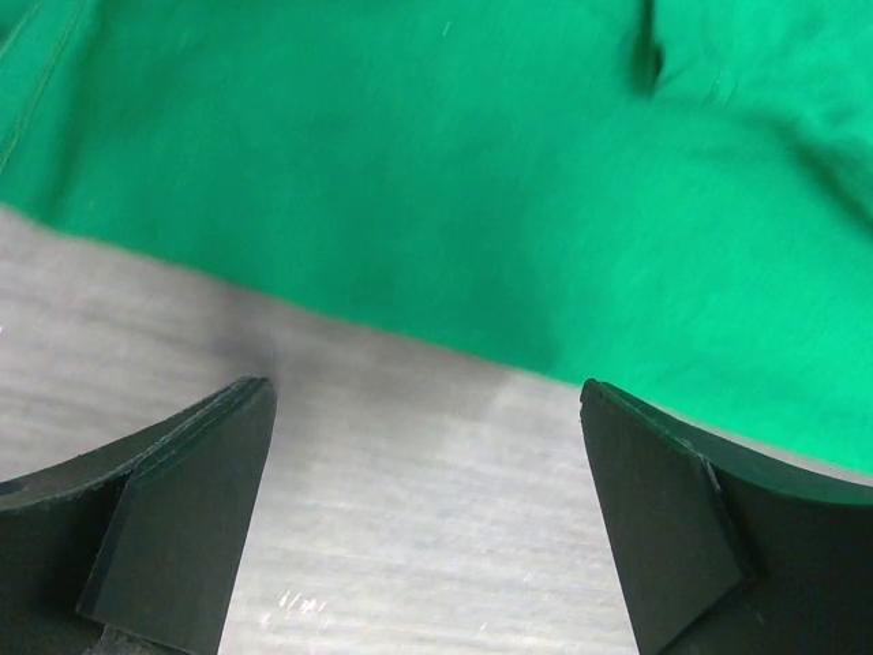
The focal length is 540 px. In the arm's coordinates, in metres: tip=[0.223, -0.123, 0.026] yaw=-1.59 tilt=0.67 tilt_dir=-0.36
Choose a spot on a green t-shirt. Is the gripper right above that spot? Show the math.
Green t-shirt: at (453, 173)
Where the gripper would land: (413, 377)
Error right in the picture ≈ 0.011 m
Error up in the picture ≈ 0.059 m
Picture right, in the arm's axes = (cos(yaw), sin(yaw)) = (cos(-1.59), sin(-1.59)) = (-0.019, -1.000)
Picture up, in the arm's axes = (-sin(yaw), cos(yaw)) = (1.000, -0.019)
Move = error right × picture right + error up × picture up = 0.011 × (-0.019, -1.000) + 0.059 × (1.000, -0.019) = (0.059, -0.012) m
Target = tip + move = (0.223, -0.123) + (0.059, -0.012) = (0.282, -0.135) m
Length of the move = √(0.059² + (-0.012)²) = 0.060 m
Lined up (within 0.02 m)? 0.060 ≥ 0.02, so no
